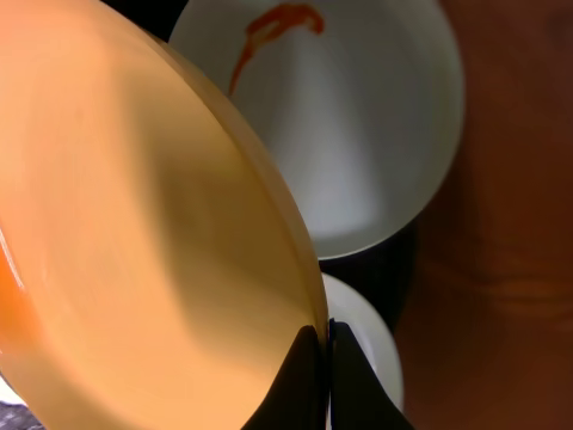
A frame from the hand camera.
distance from the surface at (24, 348) to the surface at (570, 86)?
1) 219 cm
2) 482 cm
3) 45 cm
4) 100 cm
-> 3
distance from the surface at (288, 122) to the surface at (53, 361)?
1) 17 cm
2) 9 cm
-> 1
distance from the surface at (371, 207) to the surface at (420, 136)?
1) 3 cm
2) 6 cm
-> 2
Which is nearer to the camera, would you say: the surface at (570, 86) or the surface at (53, 361)?
1) the surface at (53, 361)
2) the surface at (570, 86)
-> 1
What's the distance to the surface at (288, 122) from the camera position?
1) 24 cm
2) 80 cm
3) 44 cm
4) 13 cm
-> 1
Of the two, the surface at (24, 348) and the surface at (420, 136), which is closest to the camera?
1) the surface at (420, 136)
2) the surface at (24, 348)
-> 2
